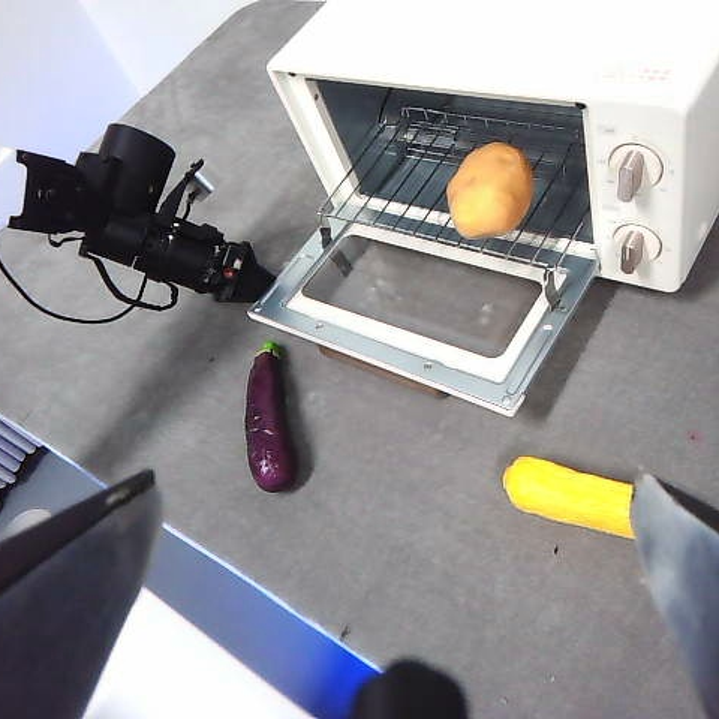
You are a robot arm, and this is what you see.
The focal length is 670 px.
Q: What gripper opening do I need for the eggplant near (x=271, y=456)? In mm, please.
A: approximately 33 mm
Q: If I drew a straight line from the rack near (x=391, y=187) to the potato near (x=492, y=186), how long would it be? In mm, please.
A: approximately 197 mm
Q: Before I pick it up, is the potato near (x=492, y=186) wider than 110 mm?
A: no
